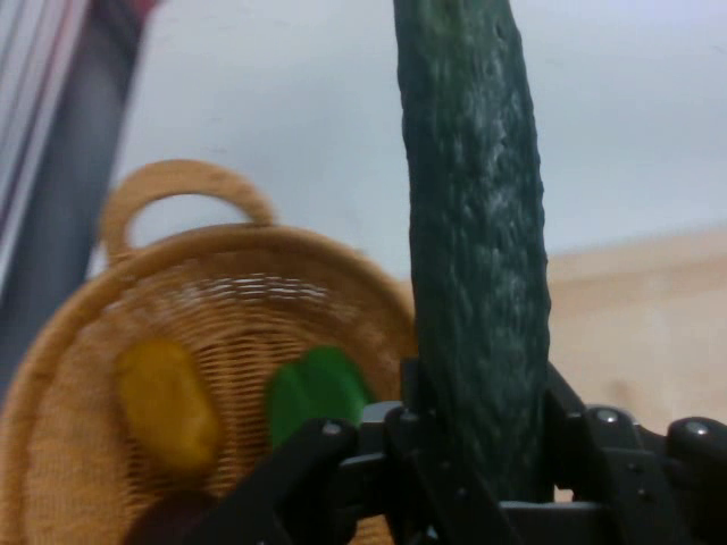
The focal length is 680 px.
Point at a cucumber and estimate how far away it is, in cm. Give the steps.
Position in the image: (478, 250)
Endpoints: (410, 253), (543, 244)
Size in pixels = sqrt((543 - 410)^2 + (253 - 244)^2) = 133 px
Actual size ≈ 2.9 cm
Depth = focal length * actual size / size in pixels = 680 * 2.9 / 133 = 14.8 cm
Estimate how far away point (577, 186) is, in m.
0.504
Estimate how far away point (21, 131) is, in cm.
68.5
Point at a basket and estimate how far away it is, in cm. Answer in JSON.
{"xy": [69, 374], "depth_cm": 42.5}
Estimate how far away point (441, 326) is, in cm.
14.3
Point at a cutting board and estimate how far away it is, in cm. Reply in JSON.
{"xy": [636, 307], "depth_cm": 45.6}
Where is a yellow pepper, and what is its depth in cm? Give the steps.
Position in the image: (169, 402)
Endpoints: (139, 342), (195, 475)
Size in pixels = sqrt((195 - 139)^2 + (475 - 342)^2) = 144 px
Actual size ≈ 8.6 cm
Depth = focal length * actual size / size in pixels = 680 * 8.6 / 144 = 40.6 cm
